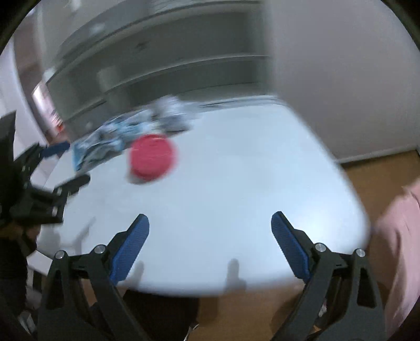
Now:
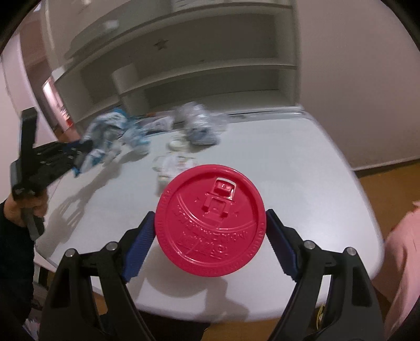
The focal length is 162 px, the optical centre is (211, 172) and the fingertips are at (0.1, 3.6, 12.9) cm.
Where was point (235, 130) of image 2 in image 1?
[209, 117]
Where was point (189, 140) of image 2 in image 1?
[164, 128]
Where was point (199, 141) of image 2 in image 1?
[169, 127]
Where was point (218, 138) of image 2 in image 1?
[190, 125]
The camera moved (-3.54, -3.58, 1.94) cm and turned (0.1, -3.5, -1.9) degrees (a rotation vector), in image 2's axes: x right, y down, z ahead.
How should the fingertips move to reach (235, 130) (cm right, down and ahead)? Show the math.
Same point in image 1: (209, 117)
Lens distortion: too large to triangulate
Depth ~ 34.7 cm
Right of the camera ~ 5.4 cm
Down from the camera ~ -9.2 cm
From the fingertips = (right, down, depth) - fingertips = (5.4, -9.2, 34.7) - (0.1, 3.6, 12.9) = (5.3, -12.8, 21.8) cm
Between the fingers? no
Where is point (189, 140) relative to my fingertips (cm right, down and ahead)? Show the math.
Same point in image 1: (164, 128)
Lens distortion: too large to triangulate
Depth ~ 33.5 cm
Right of the camera = (x - centre x) * depth / focal length = (189 - 211) * 33.5 / 162 = -4.5 cm
Down from the camera = (y - centre y) * depth / focal length = (140 - 172) * 33.5 / 162 = -6.6 cm
From the fingertips = (right, down, depth) - fingertips = (-4.5, -6.6, 33.5) - (0.1, 3.6, 12.9) = (-4.6, -10.2, 20.6) cm
Between the fingers? no
